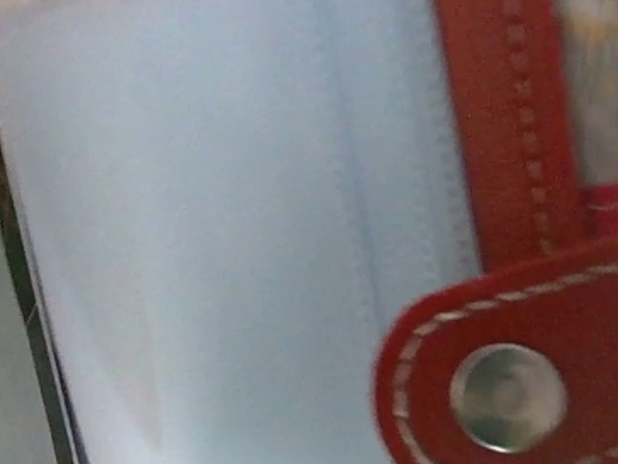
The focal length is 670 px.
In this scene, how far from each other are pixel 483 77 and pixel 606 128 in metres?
0.015

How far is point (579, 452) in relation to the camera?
0.231 feet

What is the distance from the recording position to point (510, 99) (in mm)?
81

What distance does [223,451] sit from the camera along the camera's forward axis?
10.6 cm

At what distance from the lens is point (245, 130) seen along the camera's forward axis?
0.310ft

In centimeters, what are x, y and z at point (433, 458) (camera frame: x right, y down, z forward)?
(1.4, 2.5, 7.2)

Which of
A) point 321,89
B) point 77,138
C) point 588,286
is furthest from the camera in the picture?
point 77,138

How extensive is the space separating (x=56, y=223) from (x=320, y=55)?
5.7 cm

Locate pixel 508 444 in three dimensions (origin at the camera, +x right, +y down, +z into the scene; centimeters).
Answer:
(2.2, 2.3, 7.1)

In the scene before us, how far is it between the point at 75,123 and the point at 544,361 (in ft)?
0.264

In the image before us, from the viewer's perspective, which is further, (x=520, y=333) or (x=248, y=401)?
(x=248, y=401)

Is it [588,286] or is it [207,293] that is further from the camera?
[207,293]

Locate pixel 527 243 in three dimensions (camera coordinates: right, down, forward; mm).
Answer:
(27, 2, 84)

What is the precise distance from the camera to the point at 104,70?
0.104 metres

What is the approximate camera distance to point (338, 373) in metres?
0.095

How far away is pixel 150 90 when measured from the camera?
10.0 cm

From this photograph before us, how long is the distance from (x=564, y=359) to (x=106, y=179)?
2.92 inches

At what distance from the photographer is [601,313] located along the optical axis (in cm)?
6.9

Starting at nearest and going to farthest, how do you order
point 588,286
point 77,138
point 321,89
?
point 588,286
point 321,89
point 77,138

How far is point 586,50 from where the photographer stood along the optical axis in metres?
0.076

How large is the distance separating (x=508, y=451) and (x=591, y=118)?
39mm

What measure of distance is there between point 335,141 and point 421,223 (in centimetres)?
1.6

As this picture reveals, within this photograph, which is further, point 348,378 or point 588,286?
point 348,378
